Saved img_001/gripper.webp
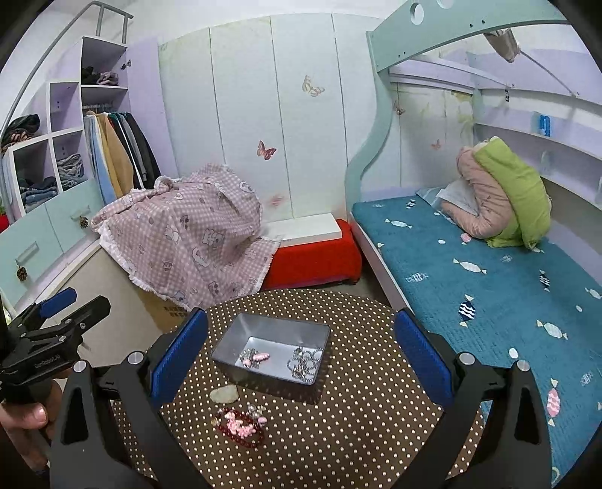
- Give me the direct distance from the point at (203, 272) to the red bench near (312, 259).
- 67.1cm
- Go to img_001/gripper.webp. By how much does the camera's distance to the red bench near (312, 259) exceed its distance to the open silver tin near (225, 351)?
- 106.9cm
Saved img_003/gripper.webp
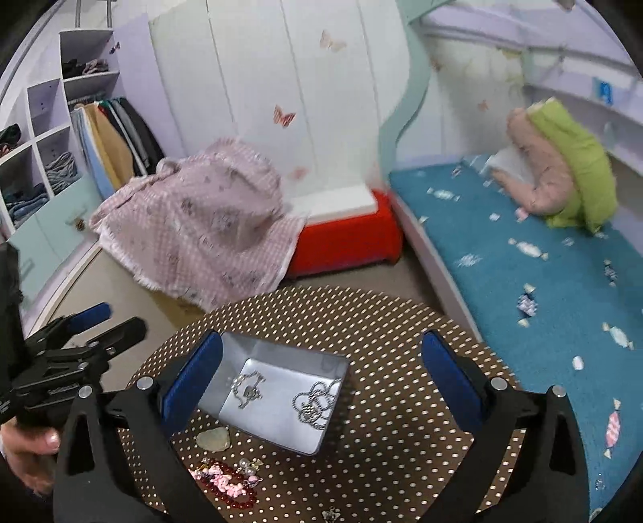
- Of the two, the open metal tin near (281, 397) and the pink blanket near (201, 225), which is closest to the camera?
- the open metal tin
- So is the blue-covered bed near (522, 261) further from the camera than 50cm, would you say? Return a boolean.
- true
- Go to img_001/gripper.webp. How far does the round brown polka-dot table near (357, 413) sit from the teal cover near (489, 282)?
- 85.9cm
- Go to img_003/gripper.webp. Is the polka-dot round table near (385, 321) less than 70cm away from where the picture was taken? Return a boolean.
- true
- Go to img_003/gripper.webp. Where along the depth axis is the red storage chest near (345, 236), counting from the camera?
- 124.7cm
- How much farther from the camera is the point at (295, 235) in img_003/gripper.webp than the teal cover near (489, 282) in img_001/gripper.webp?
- 50.1cm
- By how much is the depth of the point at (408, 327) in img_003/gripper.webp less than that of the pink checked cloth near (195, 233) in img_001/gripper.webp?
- 59.3cm
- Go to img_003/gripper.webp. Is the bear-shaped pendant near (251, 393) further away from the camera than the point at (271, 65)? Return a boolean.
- false
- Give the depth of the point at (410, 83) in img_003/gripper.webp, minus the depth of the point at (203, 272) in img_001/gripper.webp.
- 15.5cm
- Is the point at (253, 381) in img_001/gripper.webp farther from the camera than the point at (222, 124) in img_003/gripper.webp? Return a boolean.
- false
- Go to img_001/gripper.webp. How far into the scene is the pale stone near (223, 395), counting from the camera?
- 26.6cm
